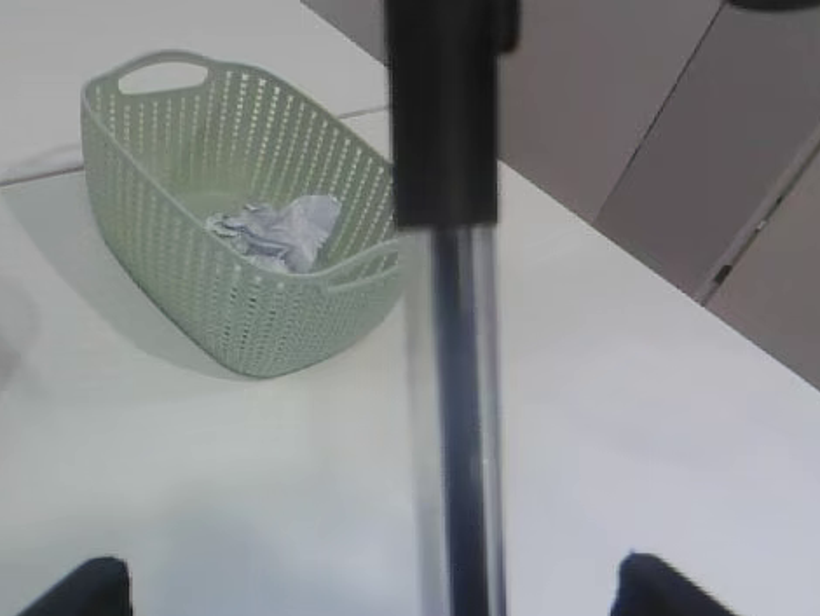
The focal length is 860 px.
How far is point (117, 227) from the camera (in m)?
0.520
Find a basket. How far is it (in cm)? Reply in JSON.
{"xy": [184, 156], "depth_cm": 60.5}
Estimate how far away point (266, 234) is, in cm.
50.6
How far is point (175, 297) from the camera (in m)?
0.500
